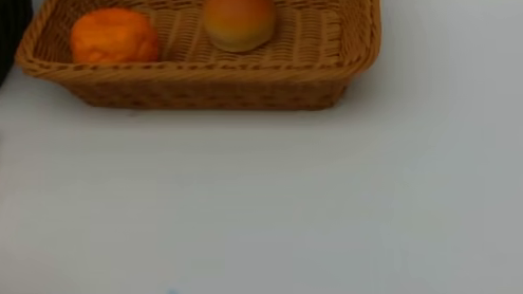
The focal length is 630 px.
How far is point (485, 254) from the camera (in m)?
0.435
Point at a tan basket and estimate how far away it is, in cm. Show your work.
Position in the image: (209, 89)
Endpoints: (26, 30), (381, 24)
Apparent size = sqrt((381 - 26)^2 + (30 - 24)^2) = 355 px
Real size ≈ 29.1 cm
Distance = focal length * real size / apparent size = 630 * 29.1 / 355 = 51.6 cm
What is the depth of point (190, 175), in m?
0.502
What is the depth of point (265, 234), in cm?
45.8
